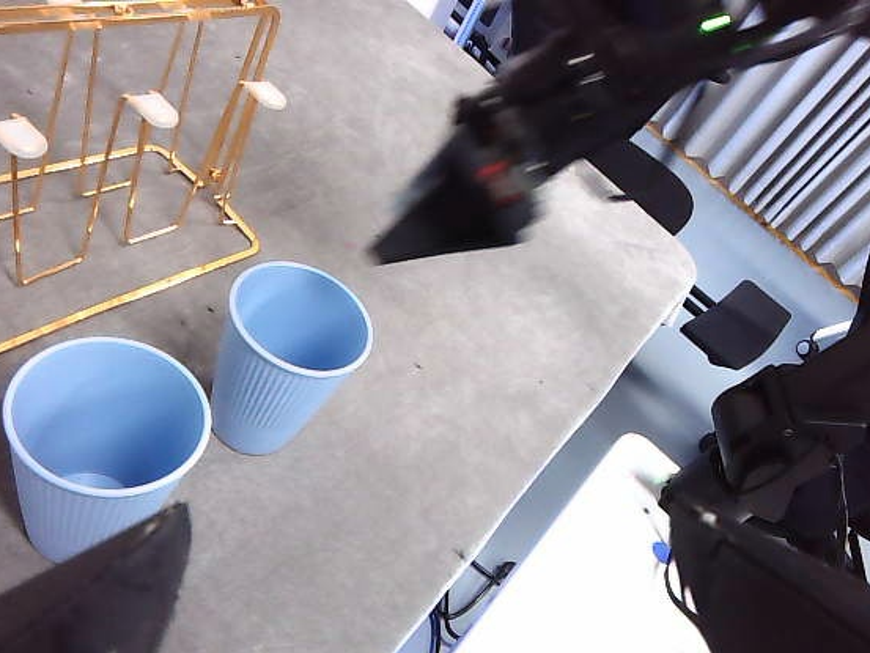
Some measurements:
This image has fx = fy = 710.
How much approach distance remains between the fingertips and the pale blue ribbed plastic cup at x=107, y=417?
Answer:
222 millimeters
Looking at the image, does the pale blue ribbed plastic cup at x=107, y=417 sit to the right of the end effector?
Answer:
nope
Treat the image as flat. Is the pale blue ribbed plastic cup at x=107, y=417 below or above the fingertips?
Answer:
above
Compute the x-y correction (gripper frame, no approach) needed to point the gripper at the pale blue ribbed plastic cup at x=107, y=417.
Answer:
left 165 millimeters; down 75 millimeters
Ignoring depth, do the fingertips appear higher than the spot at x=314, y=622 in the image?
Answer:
yep
